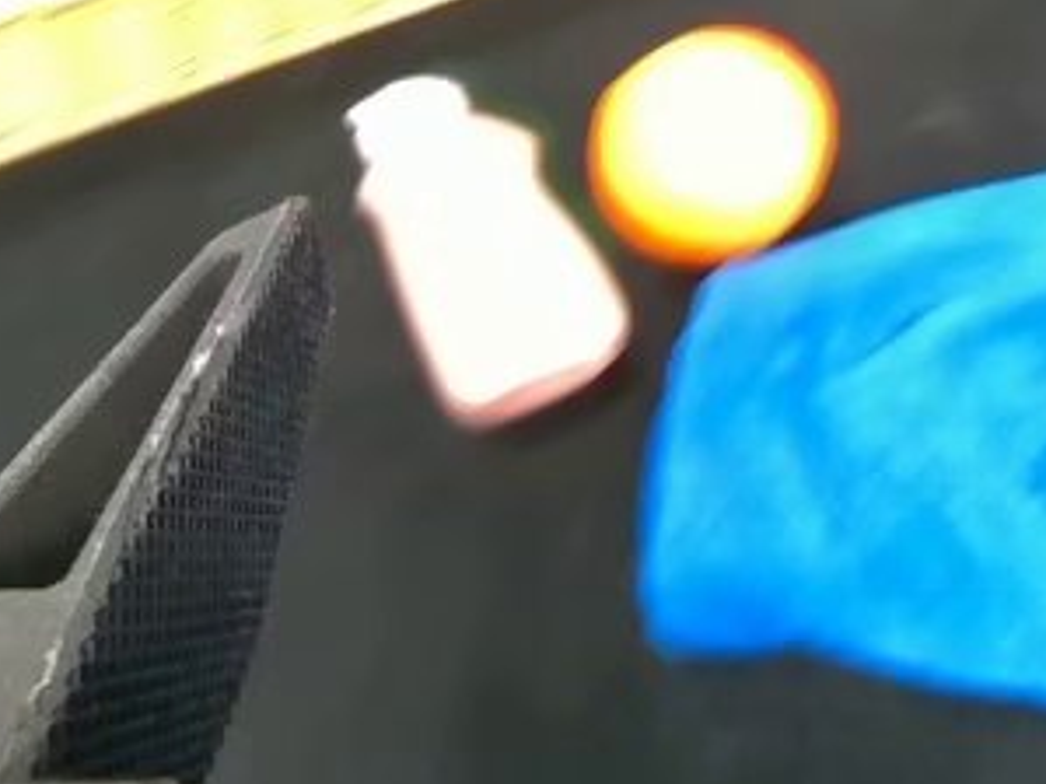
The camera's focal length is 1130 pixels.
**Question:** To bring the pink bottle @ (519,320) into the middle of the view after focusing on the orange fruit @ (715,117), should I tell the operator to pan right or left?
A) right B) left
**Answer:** B) left

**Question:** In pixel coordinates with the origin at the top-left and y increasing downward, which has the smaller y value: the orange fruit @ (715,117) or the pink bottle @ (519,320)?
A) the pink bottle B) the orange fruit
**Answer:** B) the orange fruit

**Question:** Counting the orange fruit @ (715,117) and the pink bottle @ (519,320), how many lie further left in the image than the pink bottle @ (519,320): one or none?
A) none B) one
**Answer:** A) none

